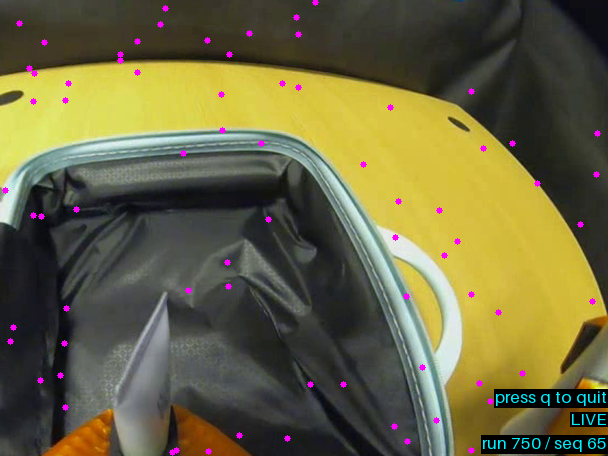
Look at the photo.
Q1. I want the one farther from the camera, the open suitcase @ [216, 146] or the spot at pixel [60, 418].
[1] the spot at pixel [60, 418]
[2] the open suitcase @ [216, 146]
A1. 2

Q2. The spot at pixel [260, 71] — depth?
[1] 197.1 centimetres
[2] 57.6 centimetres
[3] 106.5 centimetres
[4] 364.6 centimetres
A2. 2

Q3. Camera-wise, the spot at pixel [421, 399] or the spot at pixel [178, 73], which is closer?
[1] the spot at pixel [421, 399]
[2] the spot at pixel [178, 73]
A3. 1

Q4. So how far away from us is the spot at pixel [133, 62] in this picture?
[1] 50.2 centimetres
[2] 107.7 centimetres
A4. 1

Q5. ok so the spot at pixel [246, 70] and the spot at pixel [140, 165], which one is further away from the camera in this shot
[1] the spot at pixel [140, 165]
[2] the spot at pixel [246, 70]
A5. 2

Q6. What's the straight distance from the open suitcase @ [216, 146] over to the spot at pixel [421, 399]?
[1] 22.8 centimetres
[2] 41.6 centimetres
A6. 1

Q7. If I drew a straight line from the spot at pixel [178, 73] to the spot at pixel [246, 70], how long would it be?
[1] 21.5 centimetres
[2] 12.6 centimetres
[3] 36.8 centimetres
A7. 2

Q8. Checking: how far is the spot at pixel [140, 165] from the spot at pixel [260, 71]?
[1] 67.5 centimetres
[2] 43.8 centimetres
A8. 2

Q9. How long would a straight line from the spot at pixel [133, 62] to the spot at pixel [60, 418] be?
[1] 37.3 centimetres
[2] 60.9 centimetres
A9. 2

